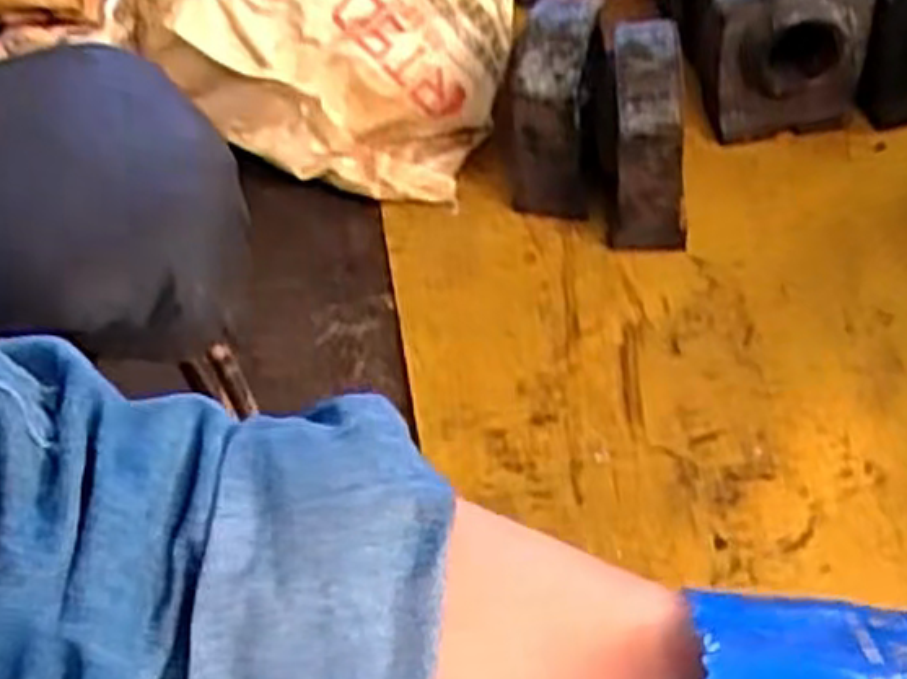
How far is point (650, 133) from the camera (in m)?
1.075
